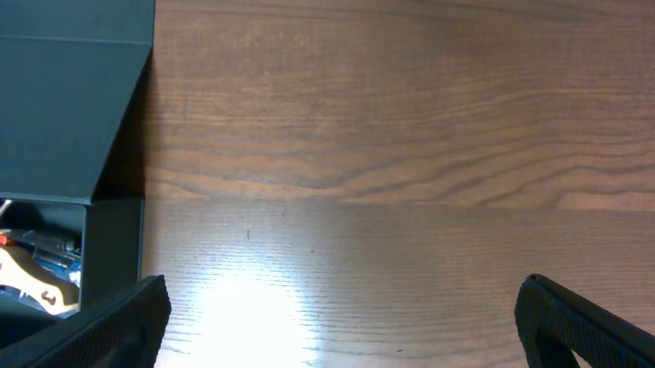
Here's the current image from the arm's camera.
The distance between the lens and the point at (581,196) is 0.34 meters.
The actual distance between the point at (577,288) and the point at (276,100) is close to 0.37 meters.
The point at (577,288) sits 0.34 meters from the camera.
Of the point at (314,184) and the point at (143,325), the camera is farther from the point at (314,184).
The distance from the camera to the point at (101,35) is 0.36 meters.
The point at (386,351) sits 0.36 meters from the camera.
The estimated depth of the point at (276,100) from the camera is 0.35 meters.
